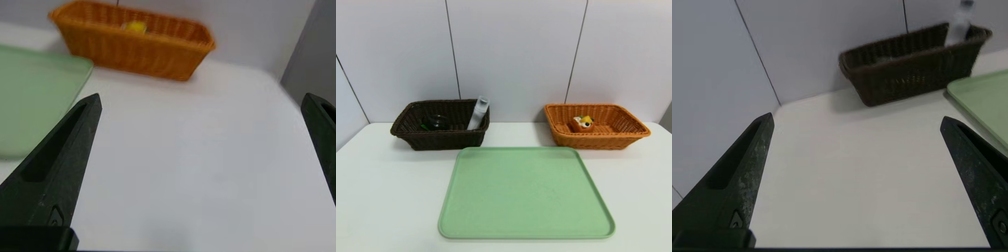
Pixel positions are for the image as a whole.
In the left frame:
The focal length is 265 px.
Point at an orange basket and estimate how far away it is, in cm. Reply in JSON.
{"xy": [133, 42], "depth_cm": 43.7}
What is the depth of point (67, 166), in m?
0.08
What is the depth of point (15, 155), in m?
0.27
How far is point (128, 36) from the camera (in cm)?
42.7
